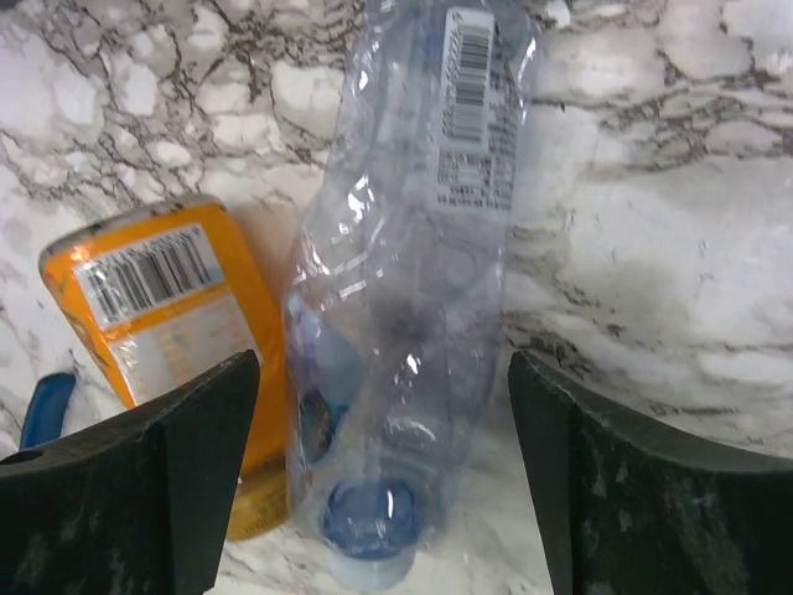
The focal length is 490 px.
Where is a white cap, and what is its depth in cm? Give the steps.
Position in the image: (364, 575)
Opposite edges: (330, 569), (409, 569)
Apparent span = 409 - 330 = 79 px
Actual span ≈ 2.6 cm
Depth = focal length × actual span / apparent span = 490 × 2.6 / 79 = 16.1 cm
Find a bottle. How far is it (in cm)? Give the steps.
Position in the image: (392, 303)
Opposite edges: (294, 278), (499, 302)
Apparent span = √((499 - 294)² + (302 - 278)²) = 206 px
Actual span ≈ 6.1 cm
Depth = focal length × actual span / apparent span = 490 × 6.1 / 206 = 14.5 cm
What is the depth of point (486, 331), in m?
0.149
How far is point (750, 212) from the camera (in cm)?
12.2
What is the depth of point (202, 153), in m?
0.196
